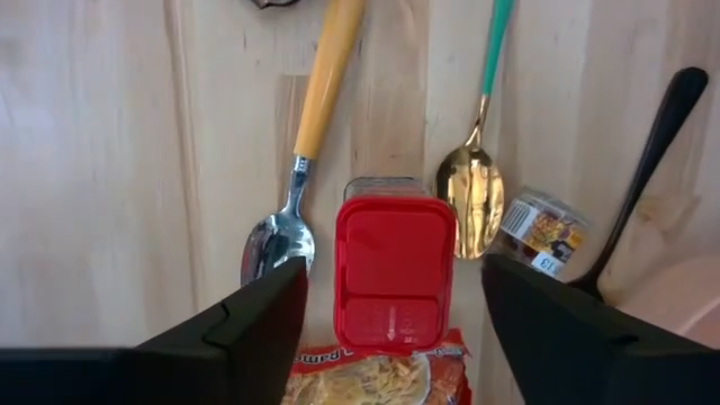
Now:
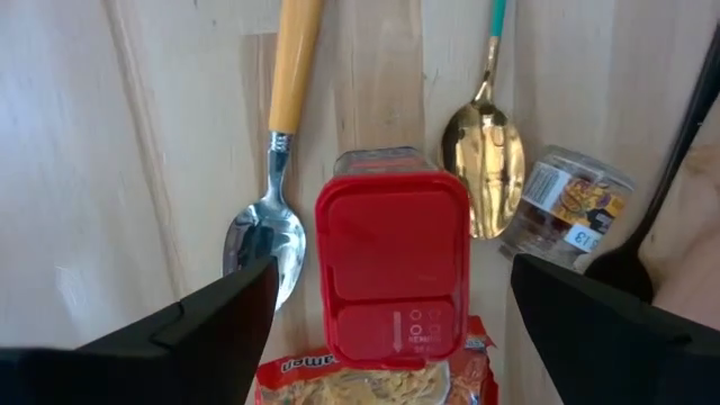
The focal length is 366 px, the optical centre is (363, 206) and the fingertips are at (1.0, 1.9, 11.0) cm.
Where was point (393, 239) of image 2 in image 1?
[395, 247]
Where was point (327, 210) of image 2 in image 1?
[346, 222]
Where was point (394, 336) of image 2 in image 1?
[389, 327]
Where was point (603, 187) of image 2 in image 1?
[566, 223]
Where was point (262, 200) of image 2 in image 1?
[281, 213]
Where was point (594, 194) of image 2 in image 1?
[557, 228]
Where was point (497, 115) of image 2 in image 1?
[484, 157]
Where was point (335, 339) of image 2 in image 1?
[342, 325]
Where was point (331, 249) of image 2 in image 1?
[345, 252]
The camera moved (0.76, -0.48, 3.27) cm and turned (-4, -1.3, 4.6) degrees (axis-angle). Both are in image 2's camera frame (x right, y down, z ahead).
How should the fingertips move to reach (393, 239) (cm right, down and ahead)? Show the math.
Same point in image 1: (395, 247)
Lens distortion: small
Without the rotation = (395, 247) rotated by (4, 1.3, -4.6) degrees = (405, 218)
Parallax in y = 218 - 239 = -21 px
Pixels from centre = 218 - 206 = 12 px
Depth = (focal length * move down - pixels from centre * move ahead) / parallax = (366 * (-0.48) - 12 * 3.27) / (-21) = (-175.68 - 39.24) / (-21) = -214.92 / (-21) = 10.2 cm
Right of the camera = (x - centre x) * depth / focal length = (393 - 363) * 10.2 / 366 = 0.8 cm
Down from the camera = (y - centre y) * depth / focal length = (239 - 206) * 10.2 / 366 = 0.9 cm
From the fingertips = (right, down, depth) - fingertips = (0.8, 0.9, 10.2) - (1.0, 1.9, 11.0) = (-0.2, -1.0, -0.8) cm
Between the fingers? maybe
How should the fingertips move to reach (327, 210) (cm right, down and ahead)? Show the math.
Same point in image 1: (346, 222)
Lens distortion: small
Without the rotation = (346, 222) rotated by (4, 1.3, -4.6) degrees = (355, 197)
Parallax in x = 355 - 327 = 28 px
Pixels from centre = 355 - 363 = -8 px
Depth = (focal length * move right - pixels from centre * move ahead) / parallax = (366 * 0.76 - (-8) * 3.27) / 28 = (278.16 - (-26.16)) / 28 = 304.32 / 28 = 10.9 cm
Right of the camera = (x - centre x) * depth / focal length = (327 - 363) * 10.9 / 366 = -1.1 cm
Down from the camera = (y - centre y) * depth / focal length = (210 - 206) * 10.9 / 366 = 0.1 cm
From the fingertips = (right, down, depth) - fingertips = (-1.1, 0.1, 10.9) - (1.0, 1.9, 11.0) = (-2.1, -1.8, -0.1) cm
Between the fingers? maybe
